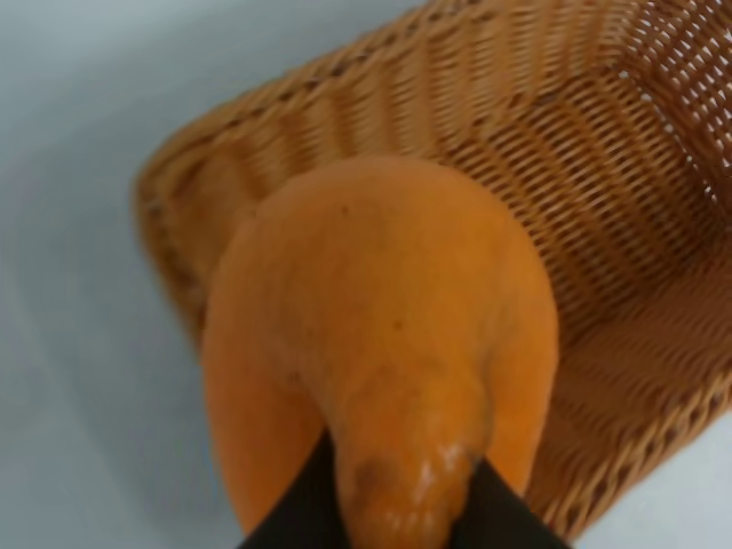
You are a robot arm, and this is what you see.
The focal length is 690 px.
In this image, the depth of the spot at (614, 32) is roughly 13.9 inches.
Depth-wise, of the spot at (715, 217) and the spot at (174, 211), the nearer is the spot at (174, 211).
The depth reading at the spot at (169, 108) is 13.5 inches.
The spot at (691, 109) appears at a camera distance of 14.0 inches.
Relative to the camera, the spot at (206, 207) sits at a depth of 10.6 inches.
